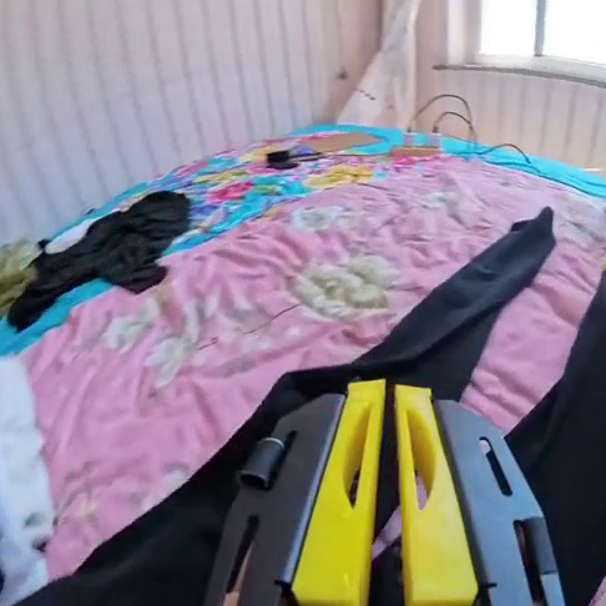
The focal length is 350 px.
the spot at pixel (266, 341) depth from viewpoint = 526 millimeters
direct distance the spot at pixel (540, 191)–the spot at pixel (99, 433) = 1143 millimeters
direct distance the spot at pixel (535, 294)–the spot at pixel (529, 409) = 231 millimeters
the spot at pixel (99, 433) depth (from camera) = 441 millimeters
